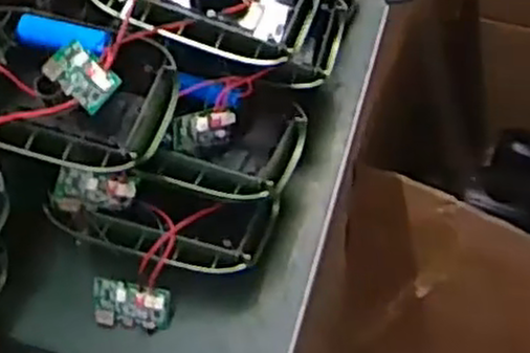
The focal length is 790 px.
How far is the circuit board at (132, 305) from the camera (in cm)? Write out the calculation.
Edges: (93, 300), (172, 312)
Real span ≈ 5.6 cm
Span in pixels = √((172 − 93)² + (312 − 300)²) = 80 px
Distance = focal length × real span ÷ span in pixels = 790 × 5.6 ÷ 80 = 55.3 cm
